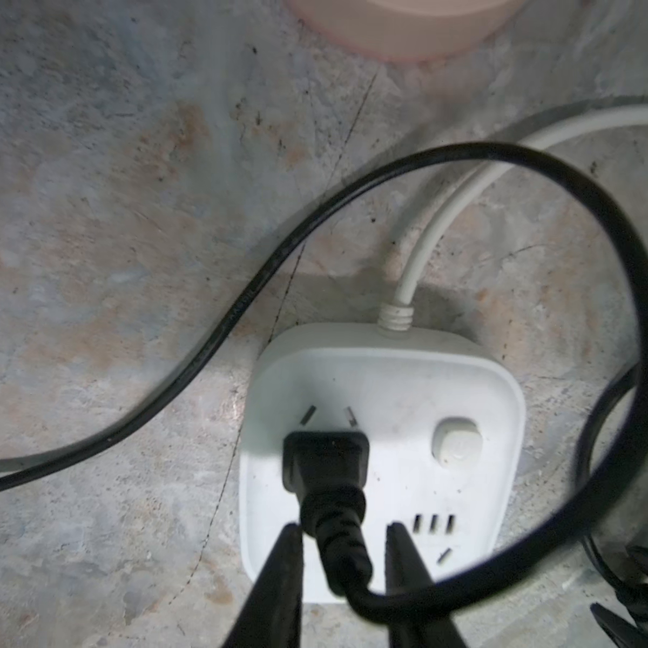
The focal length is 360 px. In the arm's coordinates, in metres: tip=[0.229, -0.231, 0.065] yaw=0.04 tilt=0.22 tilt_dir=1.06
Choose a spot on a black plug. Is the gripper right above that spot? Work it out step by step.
Black plug: pixel (325, 457)
Spot straight below the gripper: (342, 536)
Offset right in the image ~ -0.003 m
Offset up in the image ~ 0.010 m
Image right, in the arm's axes = (cos(yaw), sin(yaw)) = (cos(0.04), sin(0.04)) = (0.999, 0.040)
Image up, in the arm's axes = (-sin(yaw), cos(yaw)) = (-0.040, 0.999)
Move = offset right * image right + offset up * image up = -0.003 * (0.999, 0.040) + 0.010 * (-0.040, 0.999) = (-0.003, 0.010) m
New position = tip + move = (0.229, -0.231) + (-0.003, 0.010) = (0.226, -0.221) m
Length of the move = sqrt((-0.003)**2 + 0.010**2) = 0.010 m
Lined up (within 0.02 m)? 0.010 < 0.02, so yes
